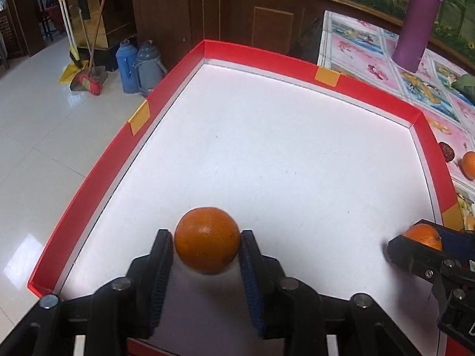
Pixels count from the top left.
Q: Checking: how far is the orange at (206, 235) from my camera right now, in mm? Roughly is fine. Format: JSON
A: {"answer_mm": 109}
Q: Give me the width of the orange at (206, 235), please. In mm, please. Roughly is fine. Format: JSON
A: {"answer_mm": 31}
